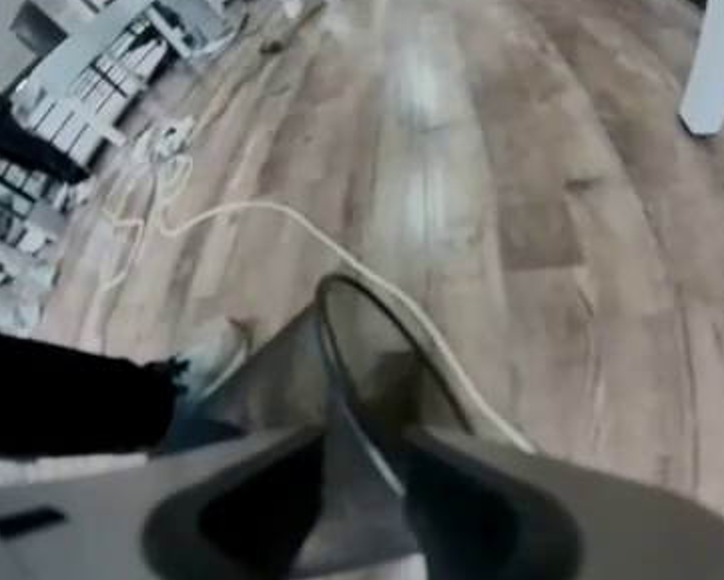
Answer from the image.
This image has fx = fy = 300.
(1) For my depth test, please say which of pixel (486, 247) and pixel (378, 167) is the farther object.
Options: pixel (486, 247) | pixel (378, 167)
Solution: pixel (378, 167)
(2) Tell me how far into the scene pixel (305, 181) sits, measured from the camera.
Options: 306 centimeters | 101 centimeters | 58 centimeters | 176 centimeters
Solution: 58 centimeters
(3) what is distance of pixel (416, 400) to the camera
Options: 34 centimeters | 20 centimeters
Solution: 34 centimeters
